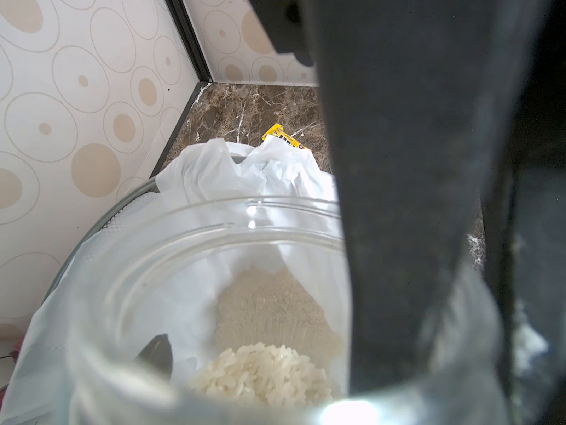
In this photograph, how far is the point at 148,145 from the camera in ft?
1.97

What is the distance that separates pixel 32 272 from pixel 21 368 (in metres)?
0.36

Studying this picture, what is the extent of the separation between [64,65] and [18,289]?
1.208ft

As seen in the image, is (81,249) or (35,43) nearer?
(81,249)

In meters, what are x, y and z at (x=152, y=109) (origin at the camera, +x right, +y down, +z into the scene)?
(-0.335, -0.248, 0.598)

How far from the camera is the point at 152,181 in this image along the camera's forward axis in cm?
20.9

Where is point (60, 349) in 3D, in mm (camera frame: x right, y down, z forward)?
(-172, 98, 176)

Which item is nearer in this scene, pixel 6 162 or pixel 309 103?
pixel 6 162

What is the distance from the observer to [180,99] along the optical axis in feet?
2.25

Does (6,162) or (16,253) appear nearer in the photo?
(6,162)

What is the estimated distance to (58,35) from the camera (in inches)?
15.11

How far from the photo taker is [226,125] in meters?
0.63

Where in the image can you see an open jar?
(159, 275)

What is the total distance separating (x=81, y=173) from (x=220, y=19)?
49.3 cm

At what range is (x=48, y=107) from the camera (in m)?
0.39

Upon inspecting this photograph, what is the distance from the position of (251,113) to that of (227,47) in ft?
0.70

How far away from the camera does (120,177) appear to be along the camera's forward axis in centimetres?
53.6

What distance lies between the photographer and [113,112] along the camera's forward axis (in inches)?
19.58
